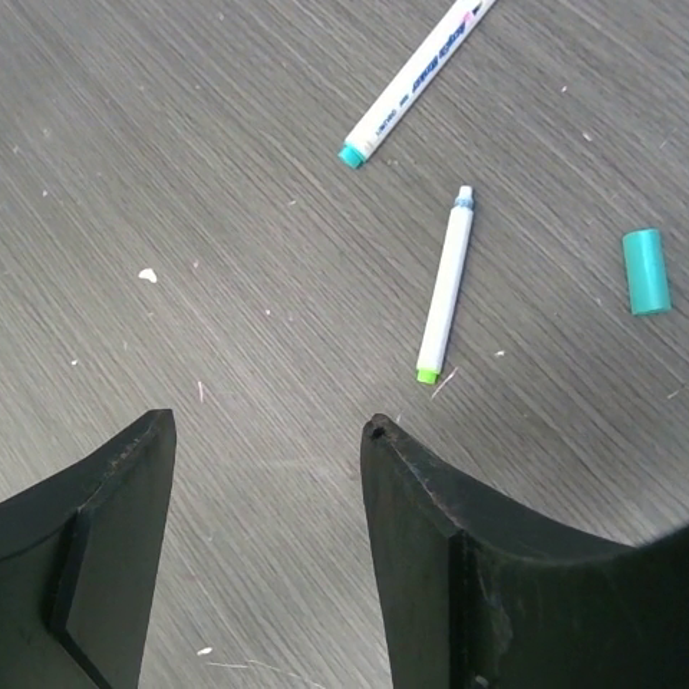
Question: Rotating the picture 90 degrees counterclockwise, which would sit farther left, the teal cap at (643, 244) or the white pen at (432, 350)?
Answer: the teal cap

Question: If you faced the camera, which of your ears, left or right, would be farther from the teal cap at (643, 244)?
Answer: right

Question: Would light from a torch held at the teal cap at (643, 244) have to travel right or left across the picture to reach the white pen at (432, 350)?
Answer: left

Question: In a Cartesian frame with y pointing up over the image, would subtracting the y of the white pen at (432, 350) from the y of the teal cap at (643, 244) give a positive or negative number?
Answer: positive

